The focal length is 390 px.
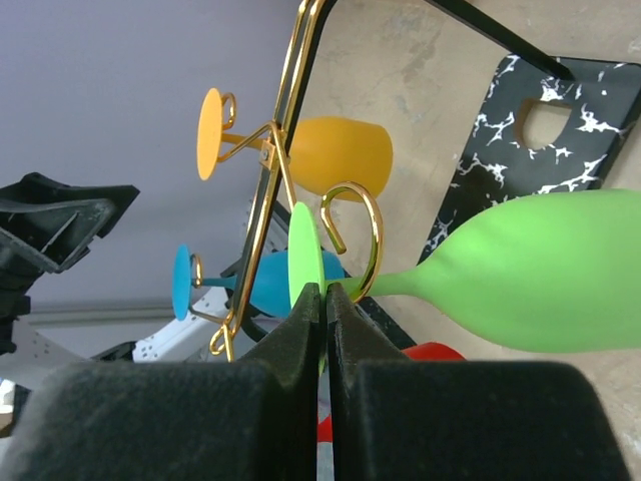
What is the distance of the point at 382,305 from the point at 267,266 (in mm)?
209

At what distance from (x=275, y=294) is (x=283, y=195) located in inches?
16.49

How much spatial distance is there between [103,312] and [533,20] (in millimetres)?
895

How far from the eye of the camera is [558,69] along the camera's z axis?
348 mm

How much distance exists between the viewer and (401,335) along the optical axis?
1.729 ft

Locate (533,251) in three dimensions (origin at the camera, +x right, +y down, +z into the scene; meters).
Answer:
(0.086, 0.002, 0.162)

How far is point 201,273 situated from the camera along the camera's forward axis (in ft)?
1.17

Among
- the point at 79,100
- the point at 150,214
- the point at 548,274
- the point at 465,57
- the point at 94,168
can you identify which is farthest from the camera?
the point at 150,214

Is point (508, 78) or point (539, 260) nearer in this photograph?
point (539, 260)

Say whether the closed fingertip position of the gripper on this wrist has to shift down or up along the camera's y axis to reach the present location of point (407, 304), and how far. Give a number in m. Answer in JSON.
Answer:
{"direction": "down", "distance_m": 0.061}

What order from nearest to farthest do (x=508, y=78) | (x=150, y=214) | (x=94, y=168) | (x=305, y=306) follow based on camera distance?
(x=305, y=306) → (x=508, y=78) → (x=94, y=168) → (x=150, y=214)

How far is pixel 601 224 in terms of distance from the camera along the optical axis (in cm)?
16.6

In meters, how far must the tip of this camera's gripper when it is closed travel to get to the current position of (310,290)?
0.02

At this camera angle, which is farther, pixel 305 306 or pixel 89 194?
pixel 89 194

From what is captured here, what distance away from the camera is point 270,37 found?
721 mm

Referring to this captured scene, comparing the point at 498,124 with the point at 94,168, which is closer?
the point at 498,124

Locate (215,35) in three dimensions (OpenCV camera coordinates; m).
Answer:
(-0.194, -0.366, 0.679)

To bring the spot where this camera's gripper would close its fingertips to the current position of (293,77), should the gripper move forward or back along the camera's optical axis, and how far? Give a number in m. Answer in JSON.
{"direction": "forward", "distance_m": 0.074}

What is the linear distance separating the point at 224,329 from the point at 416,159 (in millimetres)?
350

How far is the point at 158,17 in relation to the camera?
0.63 meters

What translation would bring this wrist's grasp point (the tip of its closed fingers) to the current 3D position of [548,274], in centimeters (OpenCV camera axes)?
(9.1, -0.4, 0.9)

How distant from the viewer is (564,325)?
16.1cm

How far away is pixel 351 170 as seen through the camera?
36.6 cm

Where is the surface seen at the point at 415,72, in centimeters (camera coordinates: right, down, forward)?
(11.8, -23.2, 52.4)

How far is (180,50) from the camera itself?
666 millimetres

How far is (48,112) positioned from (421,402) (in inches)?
30.55

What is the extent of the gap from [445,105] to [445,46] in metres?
0.08
